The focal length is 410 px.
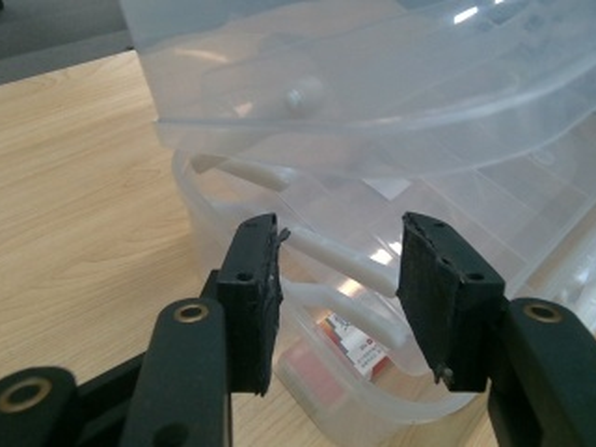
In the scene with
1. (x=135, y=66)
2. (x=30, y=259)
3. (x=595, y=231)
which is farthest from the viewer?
(x=135, y=66)

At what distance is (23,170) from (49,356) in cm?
17.0

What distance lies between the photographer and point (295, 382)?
24.6cm

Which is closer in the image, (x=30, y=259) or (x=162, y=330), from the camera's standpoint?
(x=162, y=330)

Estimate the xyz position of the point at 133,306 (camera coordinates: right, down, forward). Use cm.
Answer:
(-10.9, 5.5, 26.8)

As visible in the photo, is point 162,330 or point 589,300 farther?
point 589,300

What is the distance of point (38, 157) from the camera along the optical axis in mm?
339

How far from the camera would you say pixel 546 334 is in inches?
2.50

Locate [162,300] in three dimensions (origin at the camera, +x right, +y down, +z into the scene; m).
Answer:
(-0.091, 0.052, 0.273)

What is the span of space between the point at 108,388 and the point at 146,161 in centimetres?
31.8

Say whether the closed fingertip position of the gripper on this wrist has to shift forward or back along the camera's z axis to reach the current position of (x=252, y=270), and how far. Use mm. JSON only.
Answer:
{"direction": "back", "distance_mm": 35}

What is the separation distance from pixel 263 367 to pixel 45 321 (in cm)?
23.3

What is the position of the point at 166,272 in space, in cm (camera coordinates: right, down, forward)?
(-9.3, 3.5, 28.7)

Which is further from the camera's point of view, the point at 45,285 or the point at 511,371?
the point at 45,285

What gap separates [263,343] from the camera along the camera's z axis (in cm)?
7.9

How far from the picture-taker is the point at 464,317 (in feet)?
0.24

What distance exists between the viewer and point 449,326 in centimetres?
7.6

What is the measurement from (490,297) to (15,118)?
0.43 metres

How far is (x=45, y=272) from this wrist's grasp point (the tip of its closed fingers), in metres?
0.24

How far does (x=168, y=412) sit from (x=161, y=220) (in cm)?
28.1

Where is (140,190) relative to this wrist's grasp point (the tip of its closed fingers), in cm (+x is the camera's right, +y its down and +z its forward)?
(-13.9, -3.4, 21.8)

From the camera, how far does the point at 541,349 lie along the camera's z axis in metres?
0.06

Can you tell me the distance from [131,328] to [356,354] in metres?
0.14

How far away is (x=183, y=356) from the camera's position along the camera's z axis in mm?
60

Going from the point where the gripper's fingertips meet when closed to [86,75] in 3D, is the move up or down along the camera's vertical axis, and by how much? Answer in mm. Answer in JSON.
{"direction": "up", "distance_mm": 162}

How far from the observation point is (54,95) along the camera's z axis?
39.2 centimetres

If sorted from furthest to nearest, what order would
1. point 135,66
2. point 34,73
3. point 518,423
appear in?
1. point 34,73
2. point 135,66
3. point 518,423
